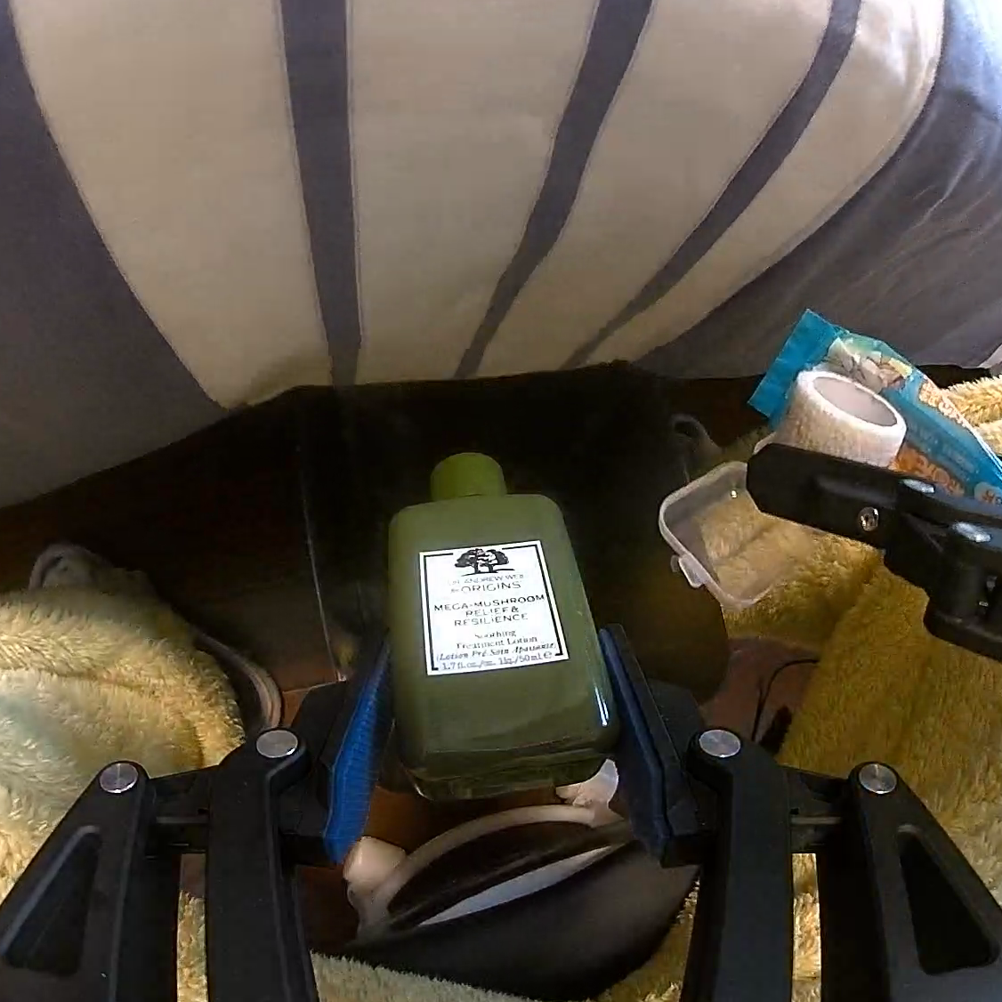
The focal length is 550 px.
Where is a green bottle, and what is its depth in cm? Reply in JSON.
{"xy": [496, 661], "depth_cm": 9.7}
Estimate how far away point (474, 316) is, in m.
0.165
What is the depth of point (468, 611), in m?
0.104
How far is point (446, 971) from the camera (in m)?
0.197
